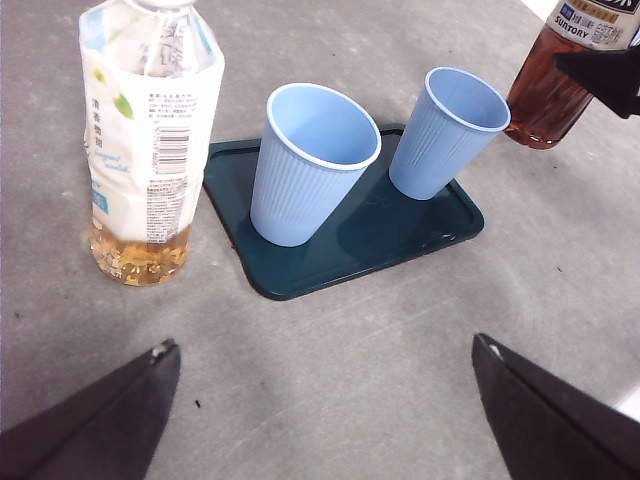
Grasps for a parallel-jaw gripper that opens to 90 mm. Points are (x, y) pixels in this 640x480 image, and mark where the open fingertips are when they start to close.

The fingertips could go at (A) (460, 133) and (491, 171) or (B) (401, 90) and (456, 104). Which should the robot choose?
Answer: A

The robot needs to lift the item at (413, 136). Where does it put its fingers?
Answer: [[407, 98], [492, 144]]

